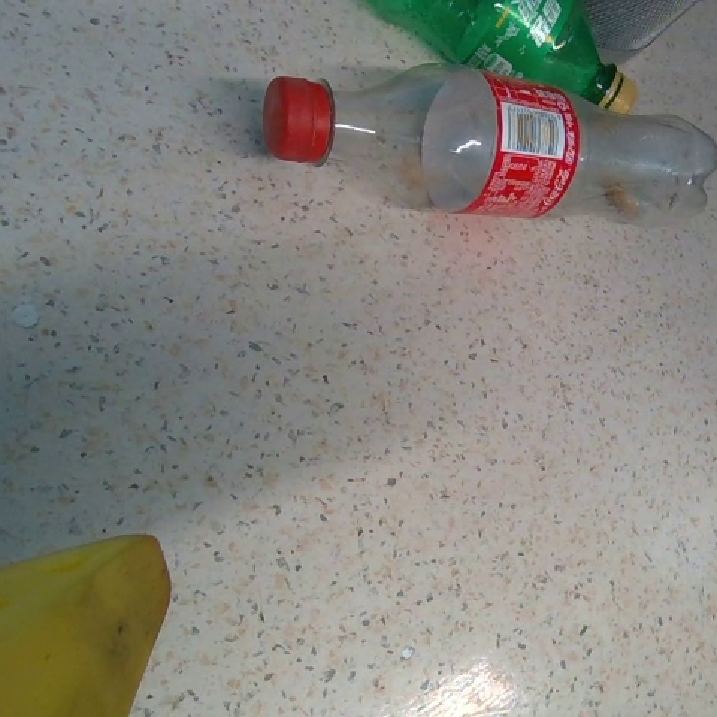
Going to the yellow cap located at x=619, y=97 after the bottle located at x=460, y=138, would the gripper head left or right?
right

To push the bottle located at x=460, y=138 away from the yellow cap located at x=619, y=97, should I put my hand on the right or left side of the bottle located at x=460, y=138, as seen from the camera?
right

